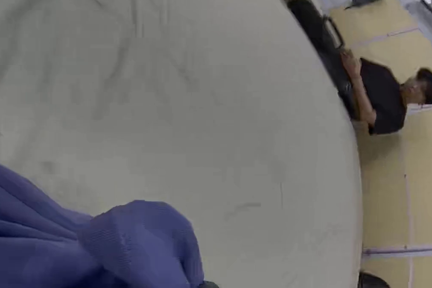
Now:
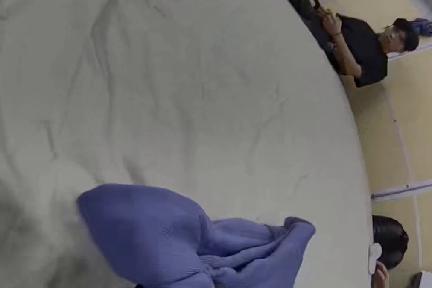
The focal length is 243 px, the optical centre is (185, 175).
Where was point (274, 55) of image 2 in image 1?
[251, 65]
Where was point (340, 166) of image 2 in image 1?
[322, 208]
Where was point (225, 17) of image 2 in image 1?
[189, 11]
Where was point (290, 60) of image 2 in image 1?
[277, 77]
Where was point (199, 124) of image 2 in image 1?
[86, 101]
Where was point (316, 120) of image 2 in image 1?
[298, 149]
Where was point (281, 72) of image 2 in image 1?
[257, 83]
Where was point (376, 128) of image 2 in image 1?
[383, 181]
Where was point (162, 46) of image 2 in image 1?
[77, 20]
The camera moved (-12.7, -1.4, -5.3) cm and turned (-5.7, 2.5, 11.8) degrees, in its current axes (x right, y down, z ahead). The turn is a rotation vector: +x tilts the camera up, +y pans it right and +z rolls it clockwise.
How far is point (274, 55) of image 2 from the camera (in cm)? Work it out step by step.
Match in image 1: (251, 65)
Lens distortion: too large to triangulate
Depth ≈ 44.2 cm
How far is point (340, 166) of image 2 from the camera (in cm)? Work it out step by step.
Match in image 1: (322, 208)
Lens distortion: too large to triangulate
Depth ≈ 62.3 cm
